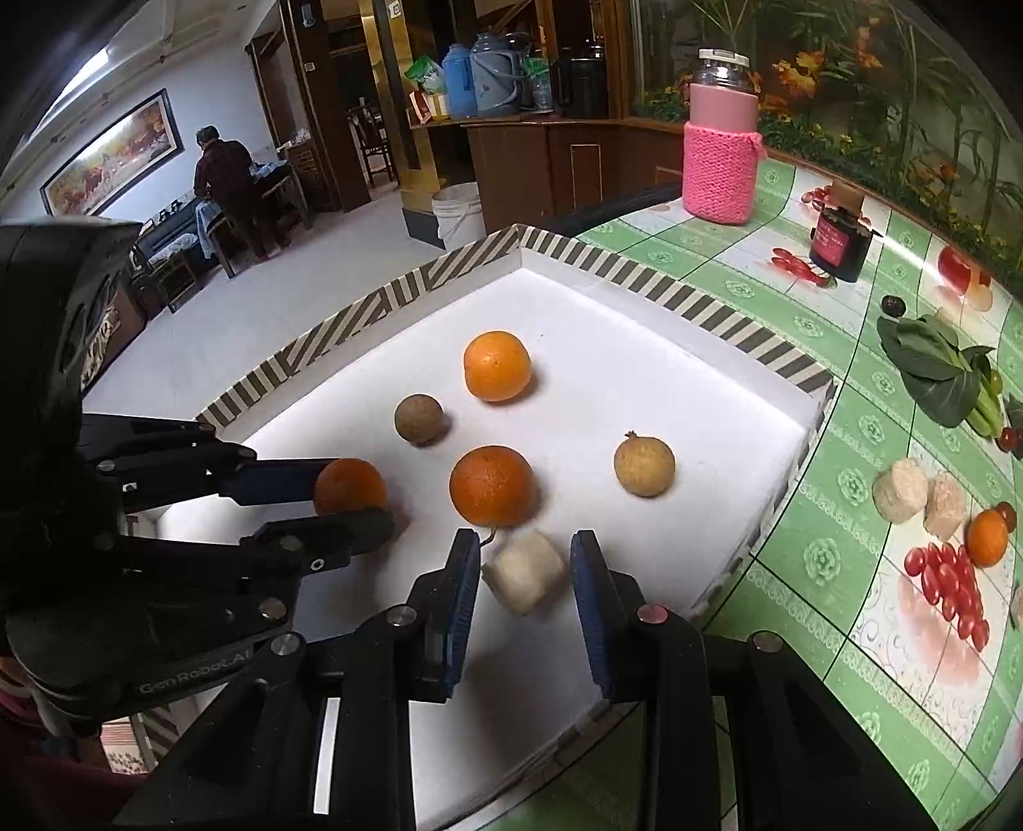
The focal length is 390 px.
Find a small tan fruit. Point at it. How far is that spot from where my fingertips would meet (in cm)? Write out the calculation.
Where the fingertips would meet: at (525, 548), depth ≈ 12.9 cm
Small tan fruit: at (644, 463), depth ≈ 13.9 cm
Forward = object depth − fingertip depth = 13.9 − 12.9 = 1.0 cm
Right of the fingertips ≈ 4.4 cm
Down from the fingertips ≈ -2.8 cm
Distance = √(forward² + right² + down²) = √(1.0² + 4.4² + (-2.8)²) = 5.3 cm
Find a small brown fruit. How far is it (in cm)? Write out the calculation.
Position in the image: (417, 417)
Edges: (401, 401), (437, 437)
Span in the image = √((437 − 401)² + (437 − 401)²) = 51 px
True span ≈ 2.4 cm
Depth = focal length × true span / span in the image = 390 × 2.4 / 51 = 18.4 cm
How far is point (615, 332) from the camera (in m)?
0.215
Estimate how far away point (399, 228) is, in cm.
230.3
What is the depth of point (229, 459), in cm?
12.2
